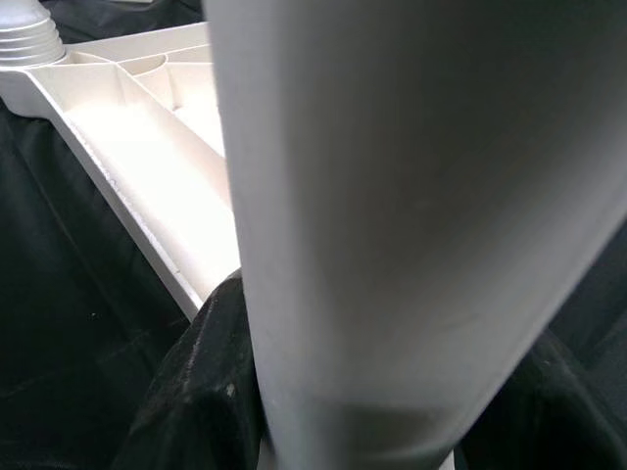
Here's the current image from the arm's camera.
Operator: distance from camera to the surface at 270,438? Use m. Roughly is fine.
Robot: ~0.07 m
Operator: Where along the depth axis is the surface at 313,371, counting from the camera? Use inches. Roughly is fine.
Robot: ~2 in
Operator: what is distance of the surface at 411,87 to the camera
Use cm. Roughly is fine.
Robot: ~4 cm
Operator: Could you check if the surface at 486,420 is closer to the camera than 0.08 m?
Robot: yep
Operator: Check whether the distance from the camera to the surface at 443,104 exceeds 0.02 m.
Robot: yep
